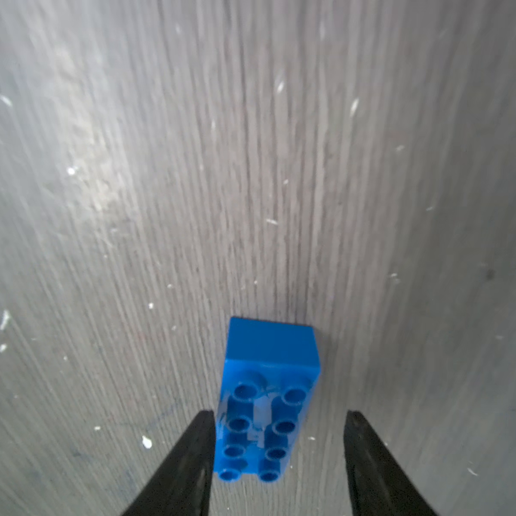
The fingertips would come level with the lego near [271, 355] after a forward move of 8 mm.
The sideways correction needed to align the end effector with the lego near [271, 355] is 7 mm left.
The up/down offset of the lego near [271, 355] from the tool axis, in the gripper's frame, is 20 mm up.
